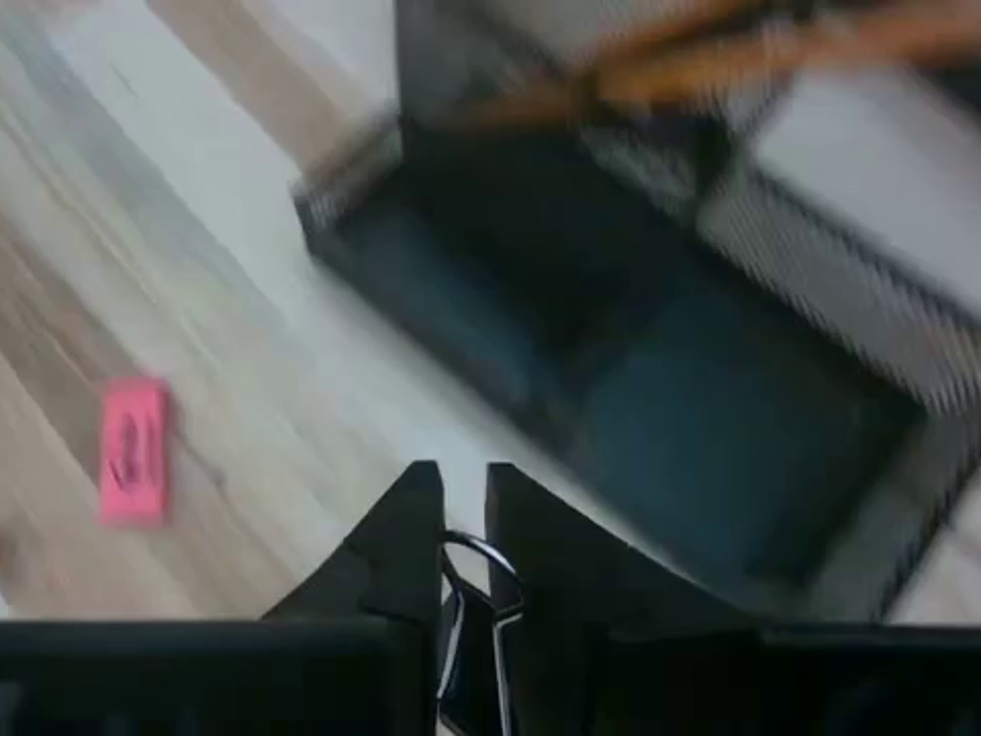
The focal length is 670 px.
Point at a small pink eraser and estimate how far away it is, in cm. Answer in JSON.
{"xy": [135, 422], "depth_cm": 22.9}
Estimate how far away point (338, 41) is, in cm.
28.6
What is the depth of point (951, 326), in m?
0.244
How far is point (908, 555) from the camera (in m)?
0.220
